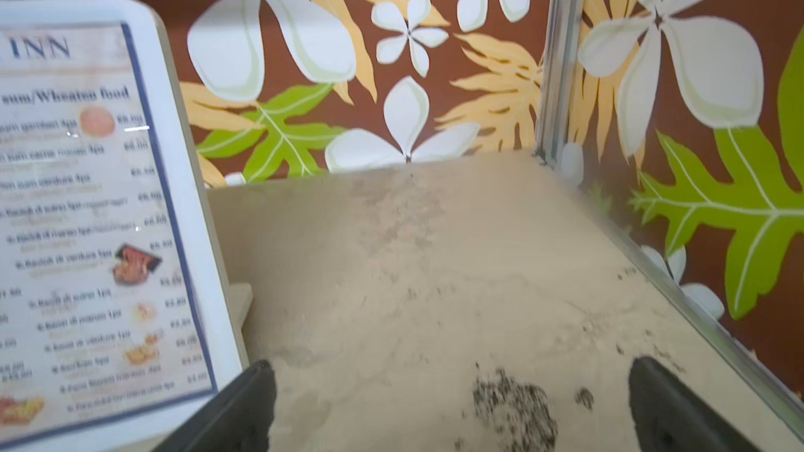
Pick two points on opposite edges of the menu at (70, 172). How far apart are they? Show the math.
True size ~ 20.0 cm
Edge pixels: (66, 26), (78, 427)
Size in pixels = sqrt((78 - 66)**2 + (427 - 26)**2) = 401 px
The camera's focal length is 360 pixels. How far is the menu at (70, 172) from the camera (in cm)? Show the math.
Distance = focal length * true size / size in pixels = 360 * 20.0 / 401 = 18.0 cm
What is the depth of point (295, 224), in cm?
38.5
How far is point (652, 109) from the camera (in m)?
0.382
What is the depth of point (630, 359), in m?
0.252
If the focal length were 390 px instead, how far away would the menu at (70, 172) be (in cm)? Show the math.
Distance = focal length * true size / size in pixels = 390 * 20.0 / 401 = 19.5 cm
